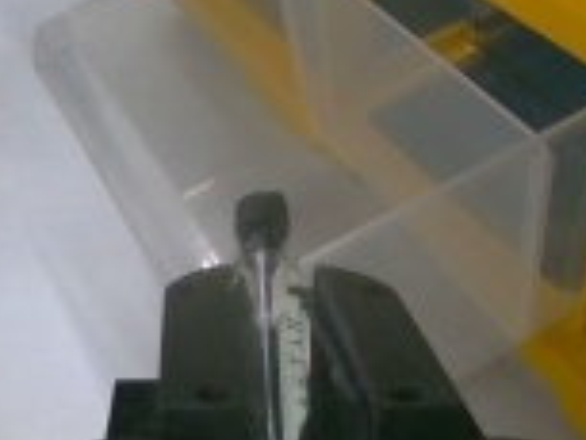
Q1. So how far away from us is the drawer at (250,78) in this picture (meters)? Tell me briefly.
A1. The camera is 0.280 m from the drawer at (250,78).

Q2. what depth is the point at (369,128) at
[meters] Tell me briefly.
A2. Around 0.255 m.

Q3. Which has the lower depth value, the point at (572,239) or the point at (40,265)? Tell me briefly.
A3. The point at (572,239) is closer.

